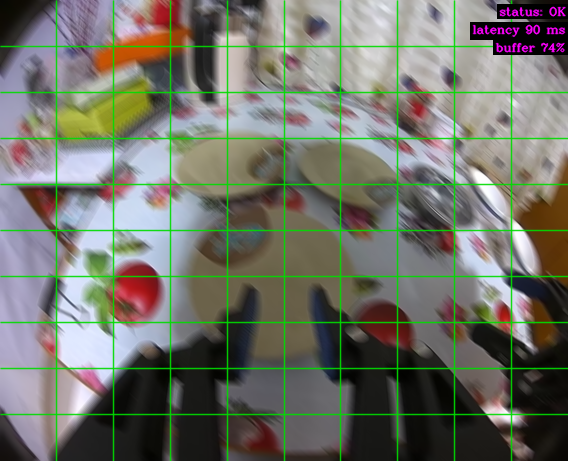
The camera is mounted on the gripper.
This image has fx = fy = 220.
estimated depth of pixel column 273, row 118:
0.385 m
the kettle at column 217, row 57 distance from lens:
0.303 m
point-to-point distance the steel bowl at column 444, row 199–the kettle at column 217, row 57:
0.489 m
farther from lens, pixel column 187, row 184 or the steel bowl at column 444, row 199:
The steel bowl at column 444, row 199
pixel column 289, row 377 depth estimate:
0.148 m
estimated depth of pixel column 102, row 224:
0.209 m
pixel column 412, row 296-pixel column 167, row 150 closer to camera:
Pixel column 412, row 296
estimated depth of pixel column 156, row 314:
0.164 m
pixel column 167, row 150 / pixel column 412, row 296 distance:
0.399 m
